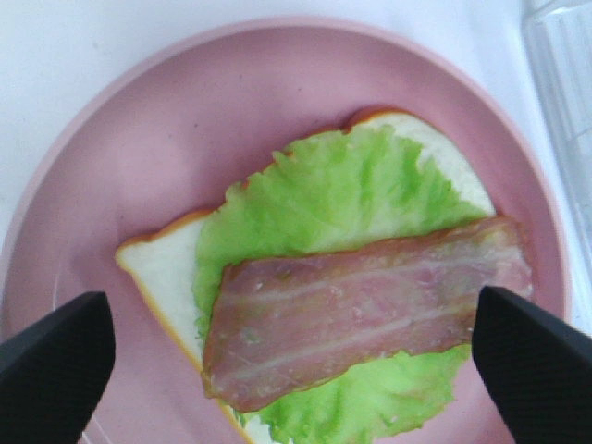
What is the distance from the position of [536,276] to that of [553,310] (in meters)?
0.015

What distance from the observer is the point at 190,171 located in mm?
174

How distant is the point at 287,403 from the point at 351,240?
0.062 metres

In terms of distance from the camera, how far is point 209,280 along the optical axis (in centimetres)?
15.8

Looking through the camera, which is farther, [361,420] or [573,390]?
[361,420]

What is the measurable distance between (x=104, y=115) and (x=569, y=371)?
0.465ft

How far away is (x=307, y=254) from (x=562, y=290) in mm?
107

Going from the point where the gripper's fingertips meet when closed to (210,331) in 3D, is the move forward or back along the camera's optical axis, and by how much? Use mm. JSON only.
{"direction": "forward", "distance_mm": 33}

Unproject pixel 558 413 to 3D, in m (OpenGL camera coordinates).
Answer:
(0.051, -0.041, -0.089)

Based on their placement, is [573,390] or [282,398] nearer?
[573,390]

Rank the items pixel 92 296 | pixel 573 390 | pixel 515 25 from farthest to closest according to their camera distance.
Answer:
1. pixel 515 25
2. pixel 92 296
3. pixel 573 390

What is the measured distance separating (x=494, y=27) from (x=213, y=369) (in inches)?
7.41

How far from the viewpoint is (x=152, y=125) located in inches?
6.46

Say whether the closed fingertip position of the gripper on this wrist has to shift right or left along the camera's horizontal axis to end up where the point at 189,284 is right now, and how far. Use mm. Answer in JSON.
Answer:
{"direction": "left", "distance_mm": 36}

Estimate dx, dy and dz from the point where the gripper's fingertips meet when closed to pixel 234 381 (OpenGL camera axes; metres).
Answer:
(-0.020, -0.028, -0.031)

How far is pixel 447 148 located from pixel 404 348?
0.078 metres

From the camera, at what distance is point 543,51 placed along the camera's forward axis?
0.707 feet

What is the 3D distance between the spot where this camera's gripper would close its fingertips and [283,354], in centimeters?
4.2

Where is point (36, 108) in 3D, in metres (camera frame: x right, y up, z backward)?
(-0.093, 0.034, -0.167)

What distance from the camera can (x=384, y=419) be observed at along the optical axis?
17.2cm

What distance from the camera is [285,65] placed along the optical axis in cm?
17.2

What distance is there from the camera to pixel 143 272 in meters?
0.155

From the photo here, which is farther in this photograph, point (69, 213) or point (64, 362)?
point (69, 213)

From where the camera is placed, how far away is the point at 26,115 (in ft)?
0.546

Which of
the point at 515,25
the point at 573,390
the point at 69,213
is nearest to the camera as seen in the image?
the point at 573,390

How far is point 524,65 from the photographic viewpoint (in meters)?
0.214

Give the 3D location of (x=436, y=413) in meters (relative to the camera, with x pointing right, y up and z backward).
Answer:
(0.055, -0.082, -0.178)
